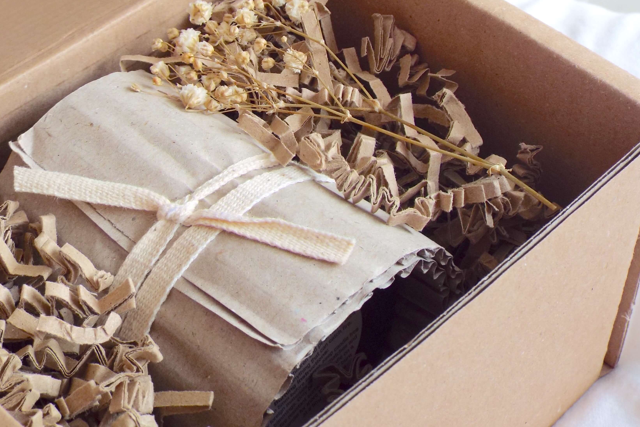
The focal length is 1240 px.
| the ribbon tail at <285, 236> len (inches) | 1.9 |
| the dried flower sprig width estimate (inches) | 2.2 |
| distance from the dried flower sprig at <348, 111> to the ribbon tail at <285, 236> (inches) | 2.7 |
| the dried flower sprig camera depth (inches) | 16.5 |
